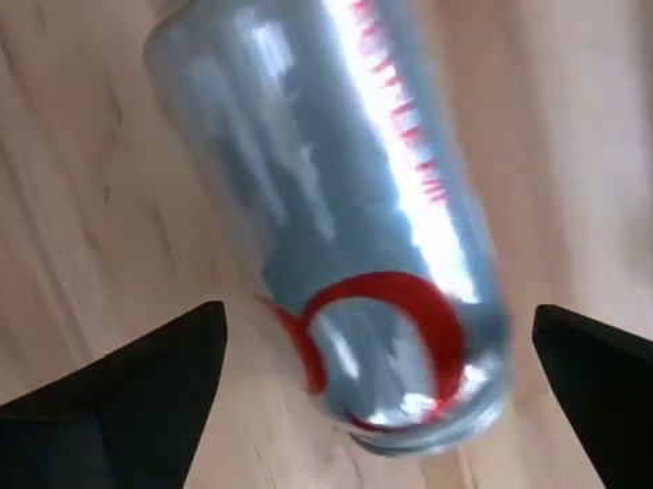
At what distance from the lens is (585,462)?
0.187m

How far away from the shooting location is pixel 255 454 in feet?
0.570

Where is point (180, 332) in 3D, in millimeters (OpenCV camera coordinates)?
(-28, 17, 86)

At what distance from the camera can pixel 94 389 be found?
0.213ft

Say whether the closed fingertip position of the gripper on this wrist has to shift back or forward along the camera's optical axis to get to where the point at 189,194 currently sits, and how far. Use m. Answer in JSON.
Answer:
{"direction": "forward", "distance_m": 0.043}

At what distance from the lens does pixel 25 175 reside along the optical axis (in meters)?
0.146

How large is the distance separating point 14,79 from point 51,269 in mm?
61

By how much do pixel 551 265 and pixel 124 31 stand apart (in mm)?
171

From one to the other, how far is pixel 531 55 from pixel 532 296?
90 mm

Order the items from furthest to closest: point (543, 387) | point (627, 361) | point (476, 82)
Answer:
point (543, 387) → point (476, 82) → point (627, 361)

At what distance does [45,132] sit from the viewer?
0.144 m

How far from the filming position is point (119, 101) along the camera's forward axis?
5.66 inches

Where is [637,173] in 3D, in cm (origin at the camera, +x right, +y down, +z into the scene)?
(11.9, -2.7, 16.1)

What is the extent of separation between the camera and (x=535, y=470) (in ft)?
0.608

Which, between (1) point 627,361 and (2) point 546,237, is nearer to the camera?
(1) point 627,361

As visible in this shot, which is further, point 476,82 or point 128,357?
point 476,82

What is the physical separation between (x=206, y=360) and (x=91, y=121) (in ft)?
0.315

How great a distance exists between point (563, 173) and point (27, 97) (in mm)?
184

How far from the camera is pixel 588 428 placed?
0.084 m

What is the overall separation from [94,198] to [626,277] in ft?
0.659

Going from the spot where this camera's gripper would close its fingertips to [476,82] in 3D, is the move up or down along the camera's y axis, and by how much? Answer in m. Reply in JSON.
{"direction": "up", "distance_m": 0.075}

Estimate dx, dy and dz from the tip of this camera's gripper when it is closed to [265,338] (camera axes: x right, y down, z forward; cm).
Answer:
(-3.9, 1.7, 5.7)

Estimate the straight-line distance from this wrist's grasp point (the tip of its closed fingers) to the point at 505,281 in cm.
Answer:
8.0

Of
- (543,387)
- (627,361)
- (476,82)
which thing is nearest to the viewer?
(627,361)

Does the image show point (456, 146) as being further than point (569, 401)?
Yes

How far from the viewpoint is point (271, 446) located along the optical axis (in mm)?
174

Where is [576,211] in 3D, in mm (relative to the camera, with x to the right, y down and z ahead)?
(96, -13, 164)
